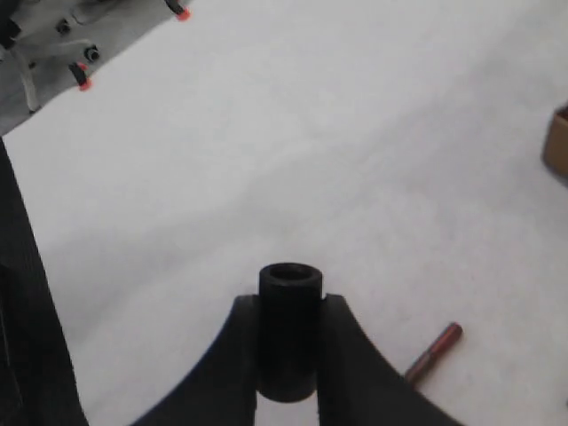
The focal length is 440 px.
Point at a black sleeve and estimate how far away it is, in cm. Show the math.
Position in the image: (290, 341)
Opposite edges: (287, 402), (291, 263)
Span in pixels = √((291 - 287)² + (402 - 263)²) = 139 px
True span ≈ 3.5 cm
Depth = focal length × true span / span in pixels = 440 × 3.5 / 139 = 11.1 cm
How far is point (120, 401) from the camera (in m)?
0.355
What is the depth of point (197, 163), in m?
0.463
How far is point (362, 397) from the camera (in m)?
0.074
